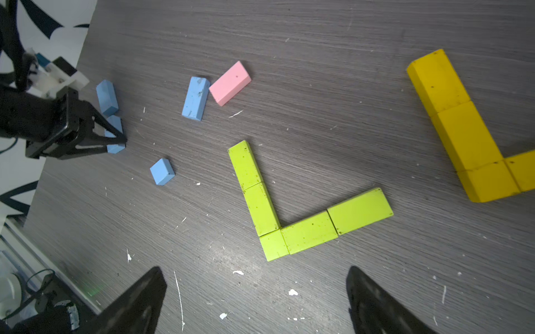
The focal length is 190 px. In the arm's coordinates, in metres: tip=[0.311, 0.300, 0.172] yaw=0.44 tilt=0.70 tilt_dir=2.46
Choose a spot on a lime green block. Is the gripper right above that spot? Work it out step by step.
Lime green block: at (365, 209)
Where the gripper would land: (299, 232)
Gap right in the image: about 0.071 m
Gap up in the image: about 0.027 m
Image right, in the arm's axes = (cos(yaw), sin(yaw)) = (cos(0.44), sin(0.44)) = (0.905, 0.426)
Image up, in the arm's axes = (-sin(yaw), cos(yaw)) = (-0.426, 0.905)
Move = gap right * image right + gap up * image up = 0.071 * (0.905, 0.426) + 0.027 * (-0.426, 0.905) = (0.053, 0.055) m
Target = tip + move = (0.311, 0.300) + (0.053, 0.055) = (0.364, 0.355) m
Distance to move = sqrt(0.053^2 + 0.055^2) = 0.076 m
Lined up (within 0.02 m)? 0.076 >= 0.02, so no
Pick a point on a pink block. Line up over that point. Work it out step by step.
Pink block: at (235, 79)
Where the gripper would land: (299, 232)
Gap right in the image: about -0.087 m
Gap up in the image: about 0.198 m
Image right, in the arm's axes = (cos(yaw), sin(yaw)) = (cos(0.44), sin(0.44)) = (0.905, 0.426)
Image up, in the arm's axes = (-sin(yaw), cos(yaw)) = (-0.426, 0.905)
Move = gap right * image right + gap up * image up = -0.087 * (0.905, 0.426) + 0.198 * (-0.426, 0.905) = (-0.163, 0.142) m
Target = tip + move = (0.311, 0.300) + (-0.163, 0.142) = (0.148, 0.442) m
Distance to move = sqrt((-0.163)^2 + 0.142^2) = 0.216 m
Lined up before the move (within 0.02 m)? 0.216 >= 0.02, so no
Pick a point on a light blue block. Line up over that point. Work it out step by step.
Light blue block: at (197, 91)
Where the gripper would land: (299, 232)
Gap right in the image: about -0.152 m
Gap up in the image: about 0.192 m
Image right, in the arm's axes = (cos(yaw), sin(yaw)) = (cos(0.44), sin(0.44)) = (0.905, 0.426)
Image up, in the arm's axes = (-sin(yaw), cos(yaw)) = (-0.426, 0.905)
Move = gap right * image right + gap up * image up = -0.152 * (0.905, 0.426) + 0.192 * (-0.426, 0.905) = (-0.219, 0.109) m
Target = tip + move = (0.311, 0.300) + (-0.219, 0.109) = (0.092, 0.409) m
Distance to move = sqrt((-0.219)^2 + 0.109^2) = 0.245 m
Lined up before the move (within 0.02 m)? 0.245 >= 0.02, so no
